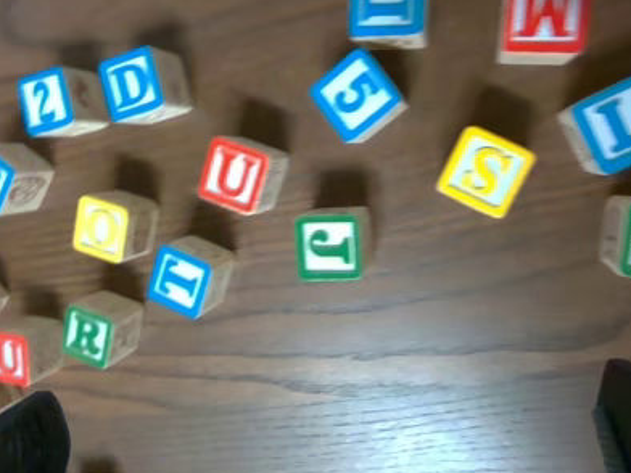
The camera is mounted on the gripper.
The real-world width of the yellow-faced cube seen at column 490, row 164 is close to 3.1 centimetres.
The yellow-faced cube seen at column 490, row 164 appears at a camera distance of 21.4 centimetres.
